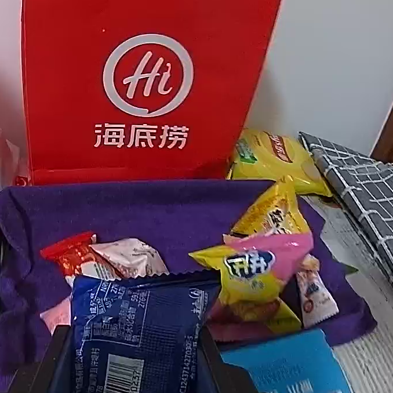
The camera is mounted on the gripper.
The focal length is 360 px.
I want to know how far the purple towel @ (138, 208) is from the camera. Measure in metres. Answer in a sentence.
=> From the viewpoint of this photo, the purple towel @ (138, 208) is 0.388 meters away.
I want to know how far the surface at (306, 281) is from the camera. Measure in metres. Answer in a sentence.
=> From the viewpoint of this photo, the surface at (306, 281) is 0.338 meters away.
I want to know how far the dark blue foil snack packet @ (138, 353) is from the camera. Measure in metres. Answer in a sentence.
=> From the viewpoint of this photo, the dark blue foil snack packet @ (138, 353) is 0.097 meters away.
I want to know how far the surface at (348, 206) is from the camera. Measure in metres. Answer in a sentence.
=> From the viewpoint of this photo, the surface at (348, 206) is 0.473 meters away.
